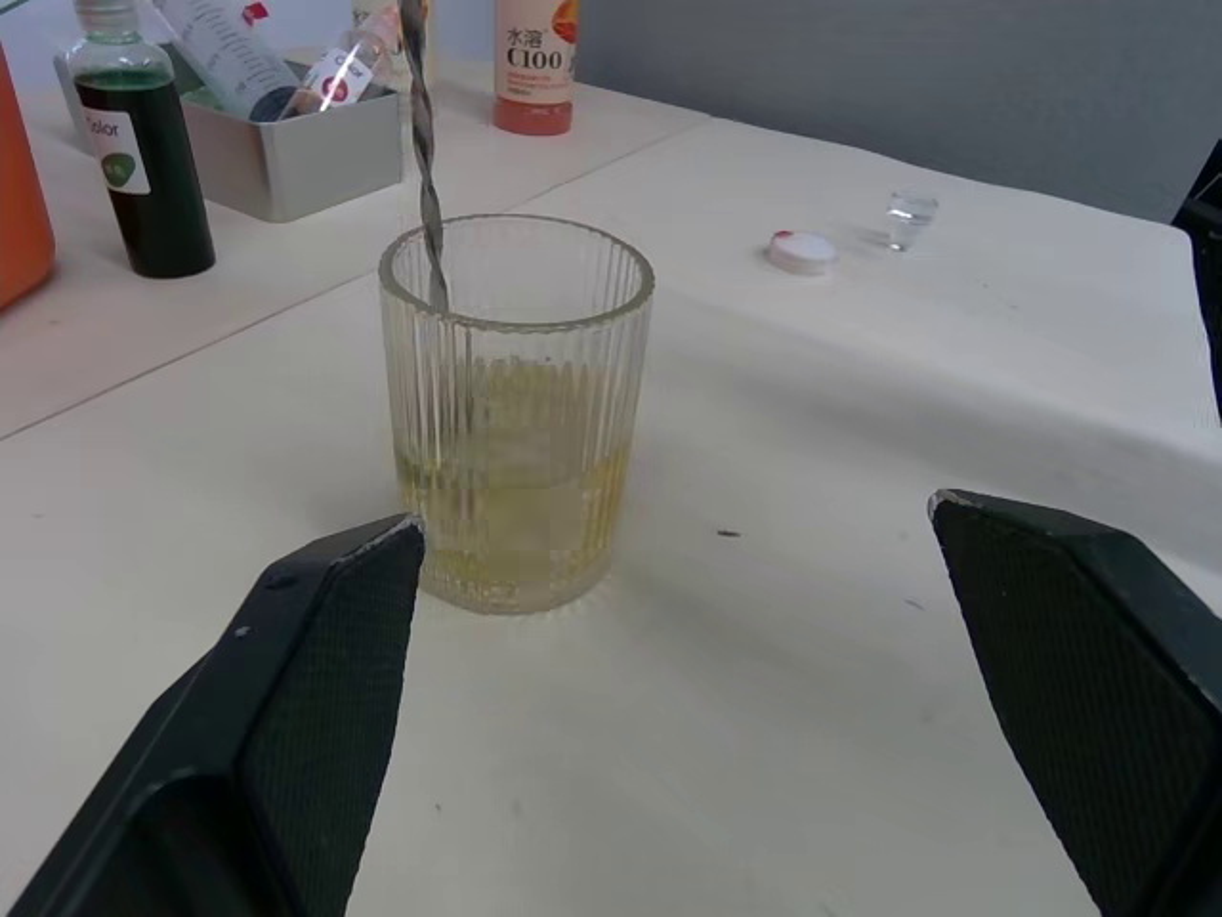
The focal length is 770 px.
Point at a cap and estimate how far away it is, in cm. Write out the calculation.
Location: (802, 251)
Edge pixels: (764, 253), (835, 253)
Apparent size = 835 - 764 = 71 px
Physical size ≈ 4.1 cm
Depth = focal length * physical size / apparent size = 770 * 4.1 / 71 = 44.5 cm
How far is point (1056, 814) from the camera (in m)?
0.076
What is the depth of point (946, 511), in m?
0.101
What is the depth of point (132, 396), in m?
0.291
